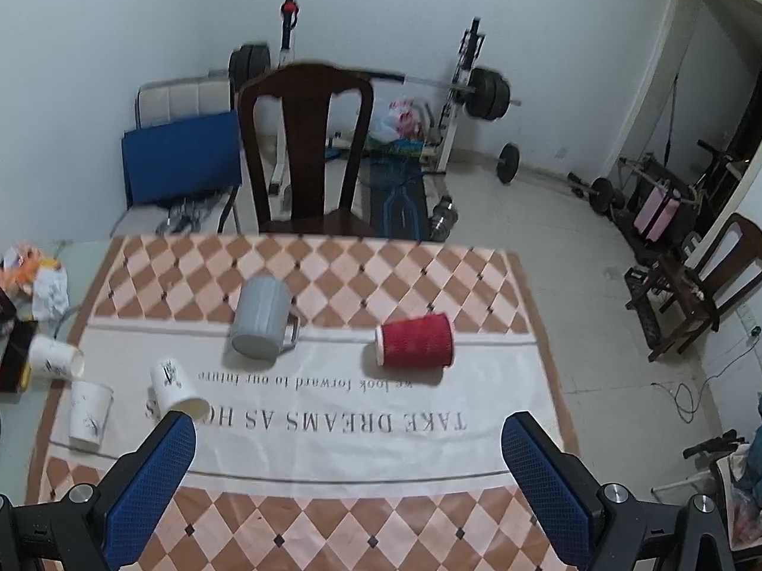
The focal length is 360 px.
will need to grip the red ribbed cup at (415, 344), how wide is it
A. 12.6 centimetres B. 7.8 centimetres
B
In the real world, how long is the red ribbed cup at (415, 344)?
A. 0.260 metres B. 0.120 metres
B
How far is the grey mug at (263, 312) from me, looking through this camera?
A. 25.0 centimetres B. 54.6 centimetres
B
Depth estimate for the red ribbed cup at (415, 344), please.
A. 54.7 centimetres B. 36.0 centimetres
A
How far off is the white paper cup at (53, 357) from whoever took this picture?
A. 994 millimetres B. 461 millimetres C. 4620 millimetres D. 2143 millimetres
B
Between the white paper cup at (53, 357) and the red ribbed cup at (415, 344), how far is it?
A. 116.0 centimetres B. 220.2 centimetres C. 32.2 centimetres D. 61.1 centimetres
D
